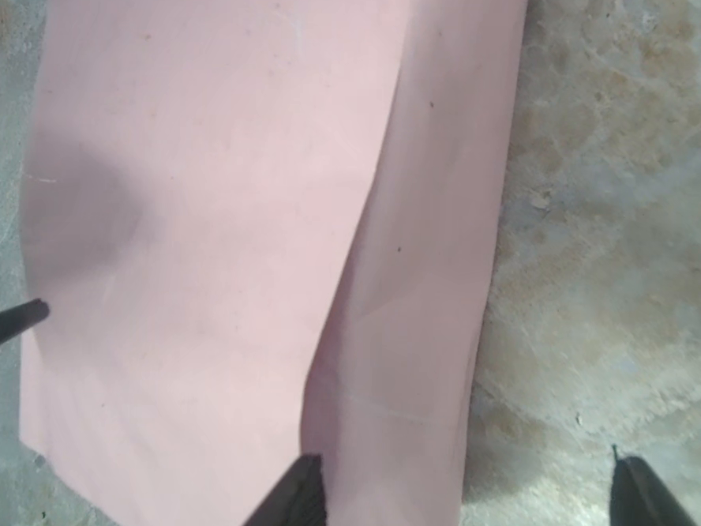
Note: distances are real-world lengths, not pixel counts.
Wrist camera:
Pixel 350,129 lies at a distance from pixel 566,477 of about 4.7 in.
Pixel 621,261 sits 5.8 in from the camera.
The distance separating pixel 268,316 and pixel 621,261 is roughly 3.9 in.
